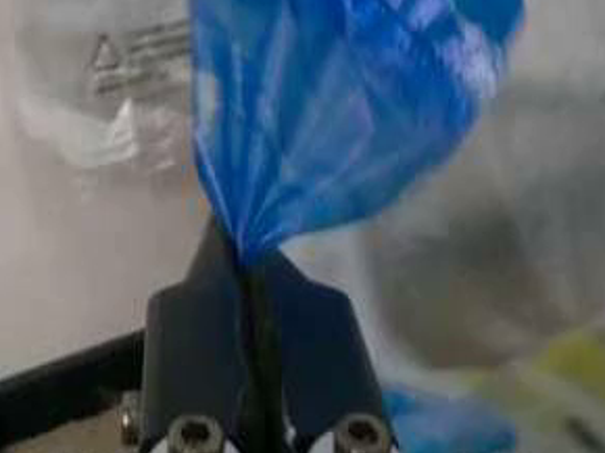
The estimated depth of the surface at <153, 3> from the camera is 0.41 m.
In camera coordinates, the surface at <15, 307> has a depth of 0.51 m.
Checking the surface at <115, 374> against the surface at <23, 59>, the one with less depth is the surface at <23, 59>.
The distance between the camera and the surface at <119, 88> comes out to 0.41 m.
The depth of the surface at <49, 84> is 0.39 m.
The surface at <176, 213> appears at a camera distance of 0.54 m.
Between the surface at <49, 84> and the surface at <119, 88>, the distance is 0.04 m.
